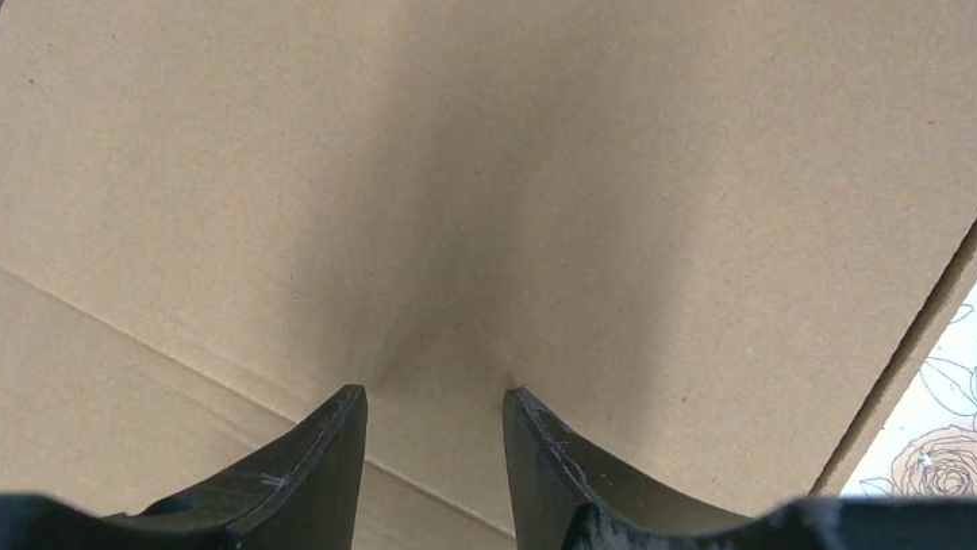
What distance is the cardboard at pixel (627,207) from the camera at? Roughly 14.0 cm from the viewpoint.
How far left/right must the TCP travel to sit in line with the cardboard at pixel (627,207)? Just about 4.7 cm to the right.
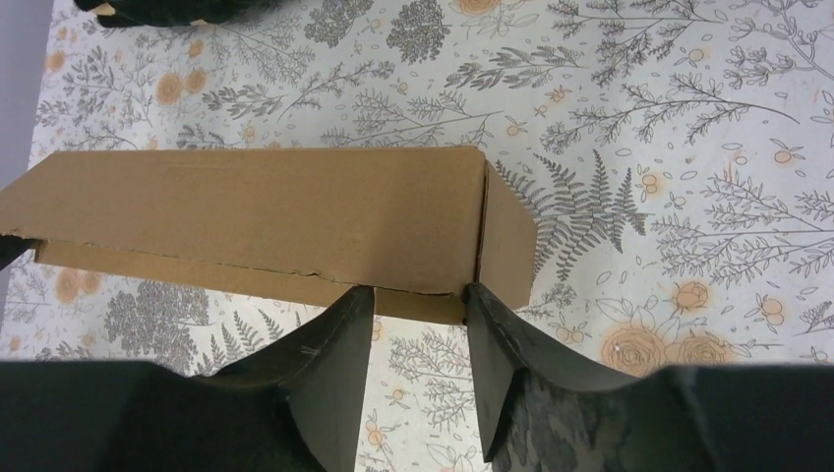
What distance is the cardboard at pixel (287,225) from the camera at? Roughly 17.0 cm from the viewpoint.
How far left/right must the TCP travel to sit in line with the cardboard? Just about 5.2 cm to the left.
